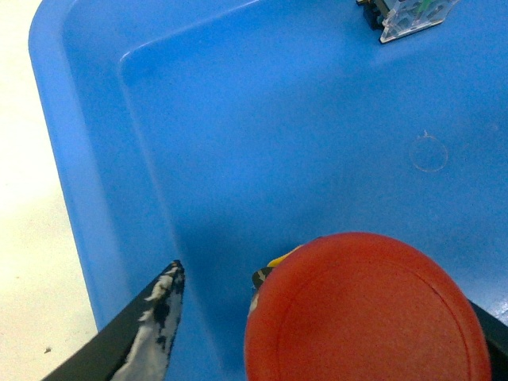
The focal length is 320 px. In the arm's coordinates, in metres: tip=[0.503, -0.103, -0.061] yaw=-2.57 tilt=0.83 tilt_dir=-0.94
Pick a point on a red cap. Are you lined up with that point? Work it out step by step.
Red cap: pixel (365, 309)
Where the gripper would land, going straight down: (290, 267)
Gap right in the picture ≈ 0.012 m
Gap up in the picture ≈ -0.010 m
Picture right, in the arm's axes = (cos(yaw), sin(yaw)) = (cos(-2.57), sin(-2.57)) = (-0.841, -0.541)
Picture up, in the arm's axes = (-sin(yaw), cos(yaw)) = (0.541, -0.841)
Move = gap right * picture right + gap up * picture up = 0.012 * (-0.841, -0.541) + (-0.010) * (0.541, -0.841) = (-0.016, 0.002) m
Goal = tip + move = (0.503, -0.103) + (-0.016, 0.002) = (0.487, -0.101) m
Distance to move = sqrt((-0.016)^2 + 0.002^2) = 0.016 m
Lined up (within 0.02 m)? 0.016 < 0.02, so yes
